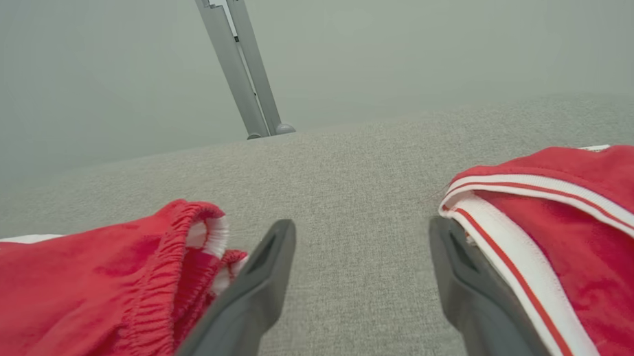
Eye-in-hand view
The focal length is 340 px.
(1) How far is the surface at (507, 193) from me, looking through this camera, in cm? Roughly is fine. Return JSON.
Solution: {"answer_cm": 18}
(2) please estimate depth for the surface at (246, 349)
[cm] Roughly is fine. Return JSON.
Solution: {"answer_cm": 7}
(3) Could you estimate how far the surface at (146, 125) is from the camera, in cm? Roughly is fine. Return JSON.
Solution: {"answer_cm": 71}
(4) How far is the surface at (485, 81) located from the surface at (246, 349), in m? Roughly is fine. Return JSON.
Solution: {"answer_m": 0.68}
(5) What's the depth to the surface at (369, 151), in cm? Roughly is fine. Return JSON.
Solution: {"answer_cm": 30}
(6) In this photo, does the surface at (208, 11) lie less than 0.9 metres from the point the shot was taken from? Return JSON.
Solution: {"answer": true}
